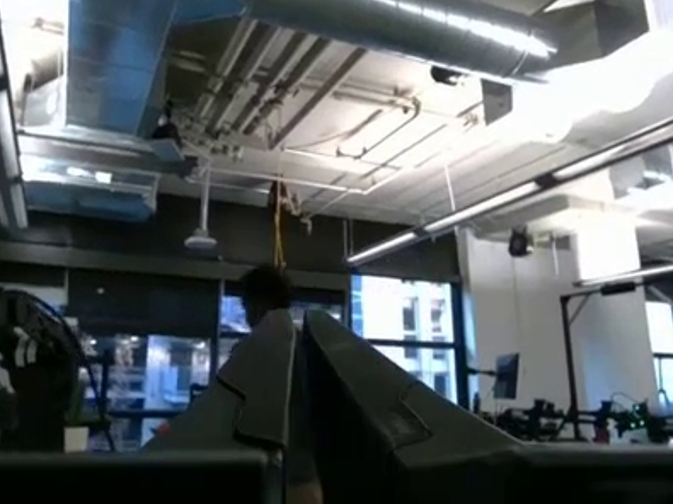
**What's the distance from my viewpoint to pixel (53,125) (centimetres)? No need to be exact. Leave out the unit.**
318

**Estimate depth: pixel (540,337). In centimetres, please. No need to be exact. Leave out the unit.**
541

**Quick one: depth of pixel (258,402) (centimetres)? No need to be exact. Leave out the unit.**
7

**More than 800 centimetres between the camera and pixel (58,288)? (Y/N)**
N

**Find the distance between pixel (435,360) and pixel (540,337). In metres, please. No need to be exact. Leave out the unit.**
0.96

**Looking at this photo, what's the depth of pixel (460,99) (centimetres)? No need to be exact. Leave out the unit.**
371

